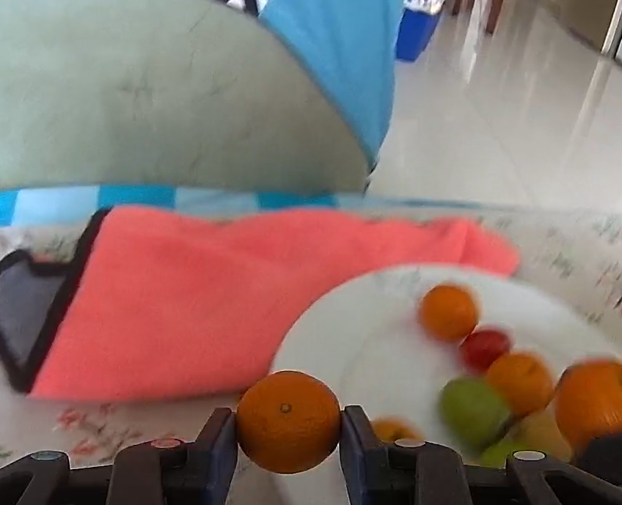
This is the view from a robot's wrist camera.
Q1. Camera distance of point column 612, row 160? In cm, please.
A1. 146.7cm

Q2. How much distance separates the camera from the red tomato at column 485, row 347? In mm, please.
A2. 256mm

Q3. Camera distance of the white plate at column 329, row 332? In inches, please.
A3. 10.2in

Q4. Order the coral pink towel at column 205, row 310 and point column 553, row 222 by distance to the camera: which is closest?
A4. The coral pink towel at column 205, row 310

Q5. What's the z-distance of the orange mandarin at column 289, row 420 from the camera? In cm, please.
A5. 13.6cm

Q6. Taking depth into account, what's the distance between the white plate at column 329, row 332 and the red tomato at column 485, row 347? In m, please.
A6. 0.077m

